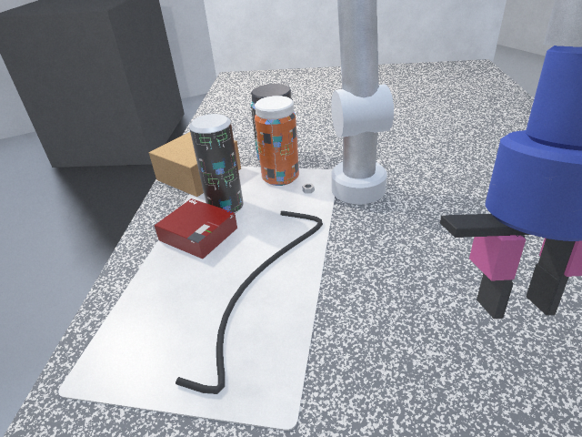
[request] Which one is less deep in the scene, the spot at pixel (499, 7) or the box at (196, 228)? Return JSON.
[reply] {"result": "box at (196, 228)"}
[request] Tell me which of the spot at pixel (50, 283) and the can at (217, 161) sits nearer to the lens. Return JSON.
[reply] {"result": "can at (217, 161)"}
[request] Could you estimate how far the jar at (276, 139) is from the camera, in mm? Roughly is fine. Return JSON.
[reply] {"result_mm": 595}
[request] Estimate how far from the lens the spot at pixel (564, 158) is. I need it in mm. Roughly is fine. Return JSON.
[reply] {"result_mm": 210}
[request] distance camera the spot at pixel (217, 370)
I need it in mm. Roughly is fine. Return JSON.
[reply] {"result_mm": 384}
